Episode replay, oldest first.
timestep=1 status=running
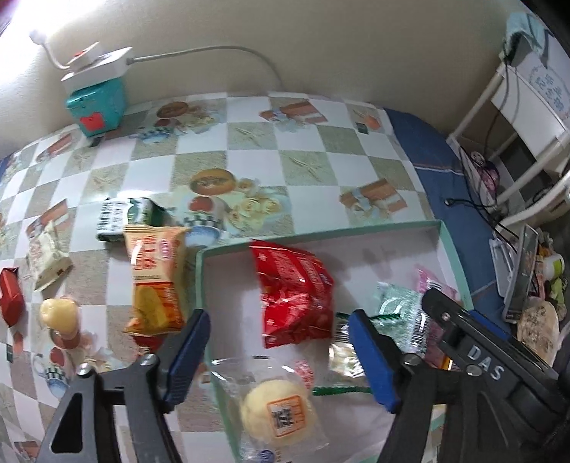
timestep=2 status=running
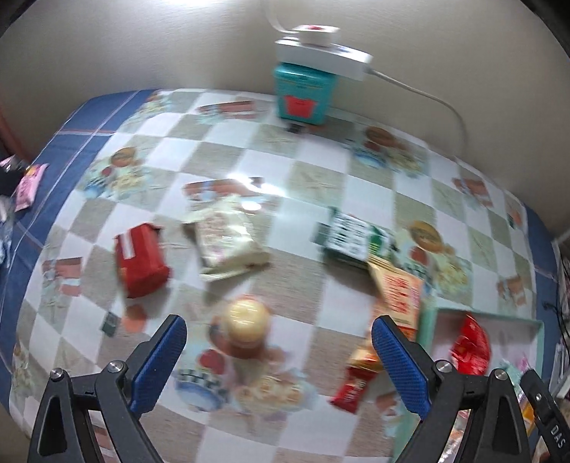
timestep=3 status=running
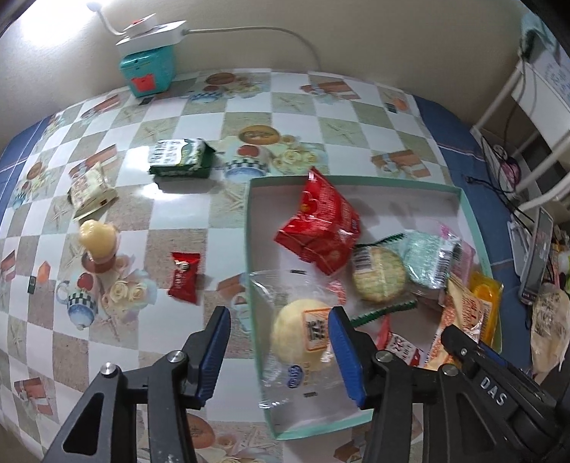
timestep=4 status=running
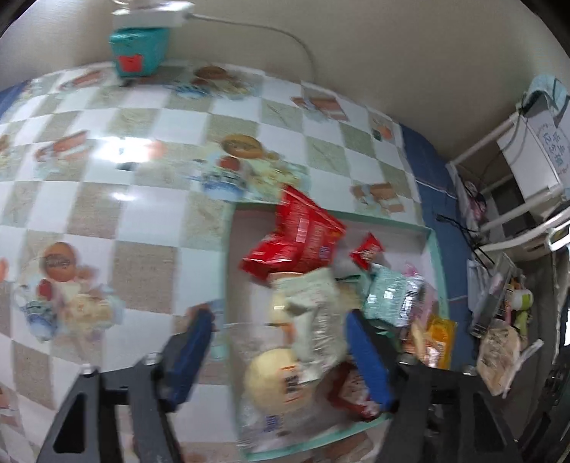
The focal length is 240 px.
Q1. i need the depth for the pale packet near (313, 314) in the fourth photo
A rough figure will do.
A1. 0.15 m

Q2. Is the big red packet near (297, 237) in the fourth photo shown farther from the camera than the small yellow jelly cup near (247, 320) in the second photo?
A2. Yes

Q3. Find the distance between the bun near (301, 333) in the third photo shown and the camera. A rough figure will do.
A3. 0.15 m

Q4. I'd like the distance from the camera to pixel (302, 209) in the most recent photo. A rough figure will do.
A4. 0.20 m

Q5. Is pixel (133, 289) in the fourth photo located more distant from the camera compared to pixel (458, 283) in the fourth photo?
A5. No

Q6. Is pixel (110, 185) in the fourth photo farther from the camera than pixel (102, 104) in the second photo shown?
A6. No

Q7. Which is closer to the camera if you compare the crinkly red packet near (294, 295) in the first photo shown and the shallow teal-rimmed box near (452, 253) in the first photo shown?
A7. The crinkly red packet

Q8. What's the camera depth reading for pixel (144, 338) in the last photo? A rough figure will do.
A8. 0.16 m

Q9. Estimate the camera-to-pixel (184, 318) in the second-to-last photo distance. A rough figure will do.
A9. 0.19 m

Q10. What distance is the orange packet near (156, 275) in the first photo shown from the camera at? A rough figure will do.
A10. 0.16 m

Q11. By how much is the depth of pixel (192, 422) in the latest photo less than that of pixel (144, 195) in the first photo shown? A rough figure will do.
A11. 0.09 m

